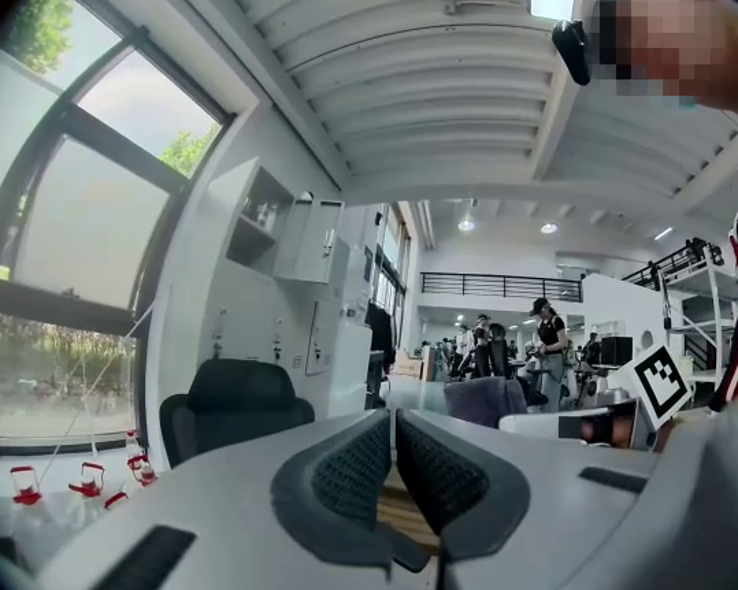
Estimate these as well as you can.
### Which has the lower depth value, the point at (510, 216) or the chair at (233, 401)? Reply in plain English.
The chair at (233, 401) is nearer.

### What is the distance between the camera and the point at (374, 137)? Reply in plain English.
About 1.74 metres from the camera.

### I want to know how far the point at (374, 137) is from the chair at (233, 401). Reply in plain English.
Estimated: 2.24 metres.

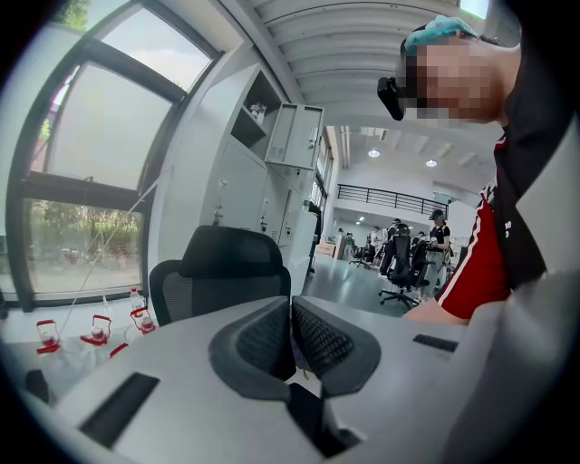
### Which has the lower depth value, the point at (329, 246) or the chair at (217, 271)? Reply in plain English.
The chair at (217, 271) is nearer.

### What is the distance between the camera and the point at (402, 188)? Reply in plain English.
About 4.17 metres from the camera.

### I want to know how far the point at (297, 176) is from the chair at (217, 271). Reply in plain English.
Estimated: 0.91 metres.

